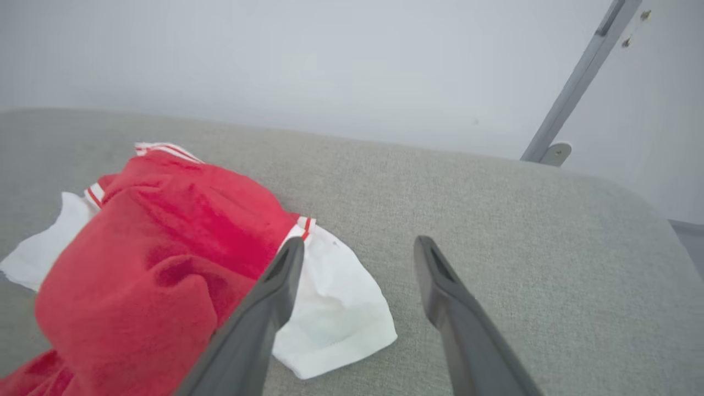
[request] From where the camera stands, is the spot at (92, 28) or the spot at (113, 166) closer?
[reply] The spot at (113, 166)
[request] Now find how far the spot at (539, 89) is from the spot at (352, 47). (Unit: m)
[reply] 0.285 m
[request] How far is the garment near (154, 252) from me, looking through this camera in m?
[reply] 0.155 m
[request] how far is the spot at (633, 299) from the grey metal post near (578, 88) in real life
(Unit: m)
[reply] 0.352 m
